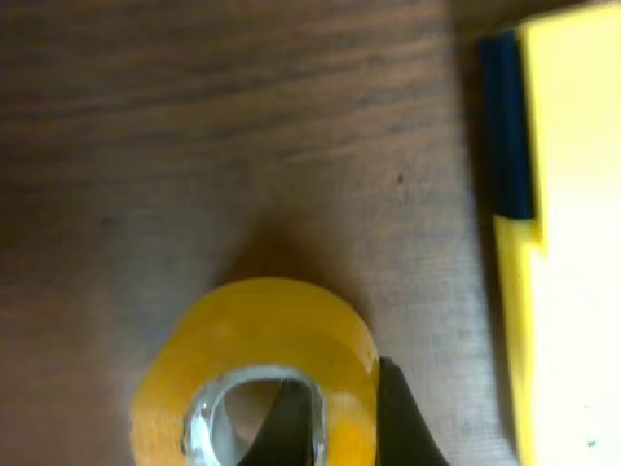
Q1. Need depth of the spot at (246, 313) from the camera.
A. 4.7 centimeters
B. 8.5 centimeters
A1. B. 8.5 centimeters

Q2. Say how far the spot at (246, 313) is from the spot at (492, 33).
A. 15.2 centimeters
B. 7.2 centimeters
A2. B. 7.2 centimeters

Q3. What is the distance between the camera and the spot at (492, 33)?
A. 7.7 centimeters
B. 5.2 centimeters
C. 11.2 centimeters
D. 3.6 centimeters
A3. A. 7.7 centimeters

